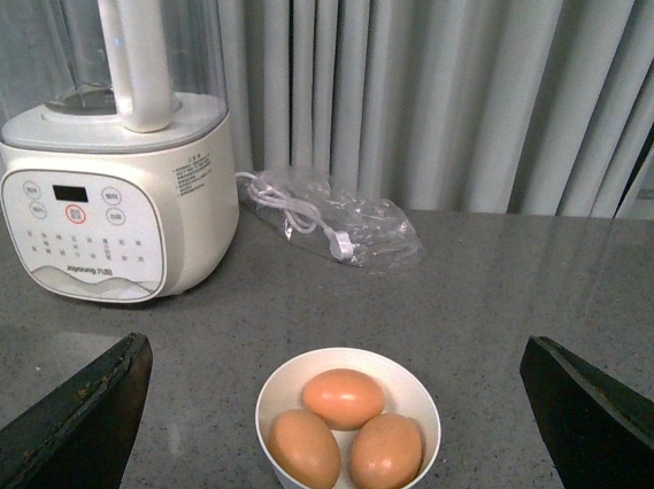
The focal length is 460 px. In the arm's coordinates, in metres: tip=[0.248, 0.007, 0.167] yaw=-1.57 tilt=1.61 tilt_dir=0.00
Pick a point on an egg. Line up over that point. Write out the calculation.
Egg: pixel (386, 455)
Where the gripper would land: below the image
Gap right in the image ≈ 0.045 m
Gap up in the image ≈ 0.108 m
Image right, in the arm's axes = (cos(yaw), sin(yaw)) = (cos(-1.57), sin(-1.57)) = (0.001, -1.000)
Image up, in the arm's axes = (-sin(yaw), cos(yaw)) = (1.000, 0.001)
Move = gap right * image right + gap up * image up = 0.045 * (0.001, -1.000) + 0.108 * (1.000, 0.001) = (0.108, -0.045) m
Target = tip + move = (0.248, 0.007) + (0.108, -0.045) = (0.356, -0.038) m
Length of the move = sqrt(0.108^2 + (-0.045)^2) = 0.117 m
Lined up before the move (within 0.02 m)? 0.117 >= 0.02, so no
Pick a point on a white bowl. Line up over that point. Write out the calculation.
White bowl: pixel (409, 400)
Where the gripper would land: below the image
Gap right in the image ≈ 0.070 m
Gap up in the image ≈ 0.155 m
Image right, in the arm's axes = (cos(yaw), sin(yaw)) = (cos(-1.57), sin(-1.57)) = (0.001, -1.000)
Image up, in the arm's axes = (-sin(yaw), cos(yaw)) = (1.000, 0.001)
Move = gap right * image right + gap up * image up = 0.070 * (0.001, -1.000) + 0.155 * (1.000, 0.001) = (0.155, -0.070) m
Target = tip + move = (0.248, 0.007) + (0.155, -0.070) = (0.403, -0.063) m
Length of the move = sqrt(0.155^2 + (-0.070)^2) = 0.170 m
Lined up before the move (within 0.02 m)? 0.170 >= 0.02, so no
